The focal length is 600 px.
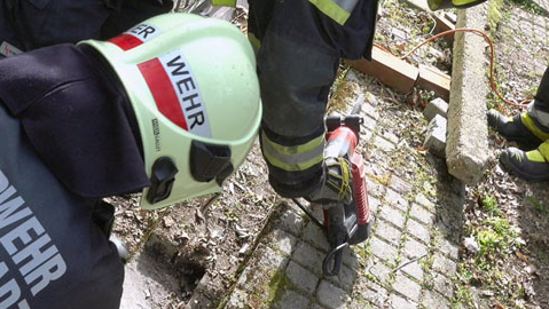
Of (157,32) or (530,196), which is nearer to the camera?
(157,32)

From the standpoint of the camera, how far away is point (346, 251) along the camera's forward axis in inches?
151

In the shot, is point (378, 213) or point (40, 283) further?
point (378, 213)

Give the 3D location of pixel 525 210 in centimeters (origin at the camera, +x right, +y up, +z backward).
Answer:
(204, -46, -502)

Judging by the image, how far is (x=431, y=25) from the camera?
6.30 m

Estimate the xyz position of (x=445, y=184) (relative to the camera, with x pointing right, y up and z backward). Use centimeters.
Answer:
(129, -23, -465)

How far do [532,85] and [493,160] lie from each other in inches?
64.2

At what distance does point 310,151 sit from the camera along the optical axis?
279 centimetres

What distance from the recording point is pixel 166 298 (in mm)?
3417

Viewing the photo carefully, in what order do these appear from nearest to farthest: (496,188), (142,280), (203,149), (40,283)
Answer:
(40,283)
(203,149)
(142,280)
(496,188)

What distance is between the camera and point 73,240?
164 cm

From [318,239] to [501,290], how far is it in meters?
1.52

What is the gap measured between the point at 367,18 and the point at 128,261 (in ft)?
6.33

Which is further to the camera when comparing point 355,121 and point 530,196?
point 530,196

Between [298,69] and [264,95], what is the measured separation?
0.22m

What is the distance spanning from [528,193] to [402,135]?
1222 mm

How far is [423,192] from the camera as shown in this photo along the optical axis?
451 cm

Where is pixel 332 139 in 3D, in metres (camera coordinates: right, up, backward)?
(0.36, 0.09, -3.75)

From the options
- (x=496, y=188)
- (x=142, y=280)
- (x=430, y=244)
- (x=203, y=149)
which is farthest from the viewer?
(x=496, y=188)

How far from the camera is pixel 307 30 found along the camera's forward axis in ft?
7.72

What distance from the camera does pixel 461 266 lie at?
435 cm

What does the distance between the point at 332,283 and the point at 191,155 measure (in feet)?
6.49

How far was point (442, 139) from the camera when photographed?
15.7 ft
